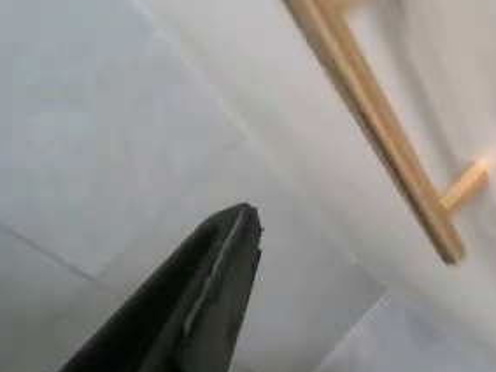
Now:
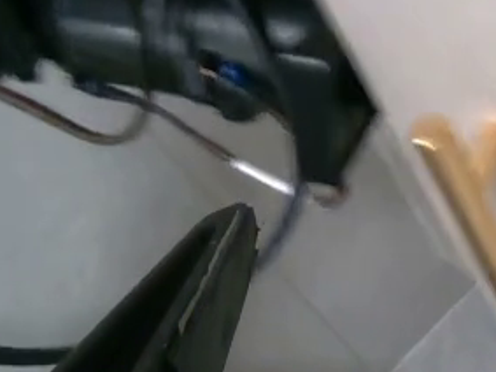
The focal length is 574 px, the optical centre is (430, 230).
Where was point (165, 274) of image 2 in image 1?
on the gripper
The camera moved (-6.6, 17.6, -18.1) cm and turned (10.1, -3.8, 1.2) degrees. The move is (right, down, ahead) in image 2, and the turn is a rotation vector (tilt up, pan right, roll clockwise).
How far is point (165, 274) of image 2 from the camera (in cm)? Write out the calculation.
In image 1: it moves with the camera, so can't triangulate
Depth by eye ≈ 9.3 cm
